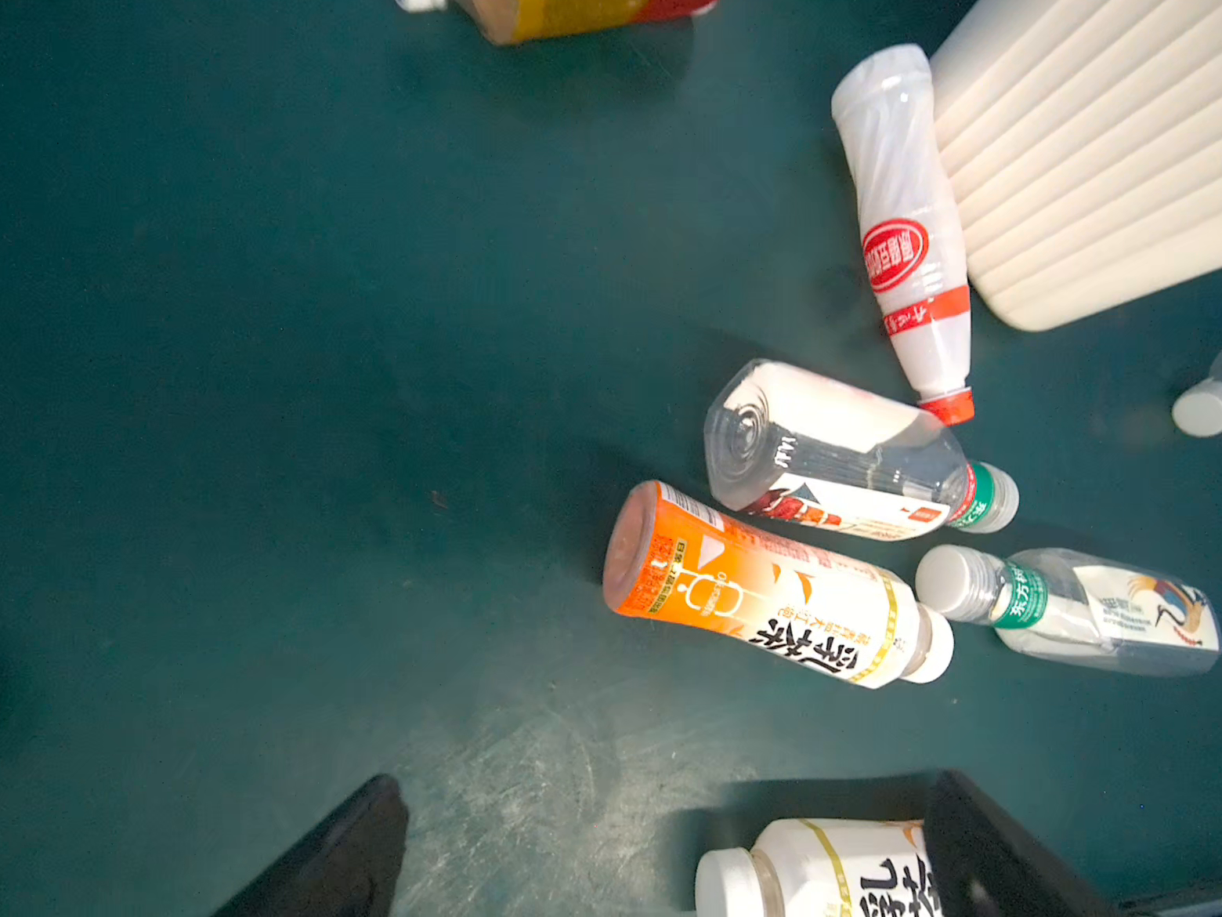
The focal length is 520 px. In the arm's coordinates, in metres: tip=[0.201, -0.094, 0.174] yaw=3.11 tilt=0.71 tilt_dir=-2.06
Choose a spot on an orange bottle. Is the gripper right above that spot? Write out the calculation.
Orange bottle: pixel (555, 13)
Going straight down, the gripper lands at: (528, 663)
Offset right in the image: about -0.004 m
Offset up in the image: about 0.287 m
Image right, in the arm's axes = (cos(yaw), sin(yaw)) = (cos(3.11), sin(3.11)) = (-1.000, 0.032)
Image up, in the arm's axes = (-sin(yaw), cos(yaw)) = (-0.032, -1.000)
Move = offset right * image right + offset up * image up = -0.004 * (-1.000, 0.032) + 0.287 * (-0.032, -1.000) = (-0.005, -0.287) m
Target = tip + move = (0.201, -0.094) + (-0.005, -0.287) = (0.196, -0.381) m
Distance to move = sqrt((-0.005)^2 + (-0.287)^2) = 0.287 m
Lined up (within 0.02 m)? 0.287 >= 0.02, so no
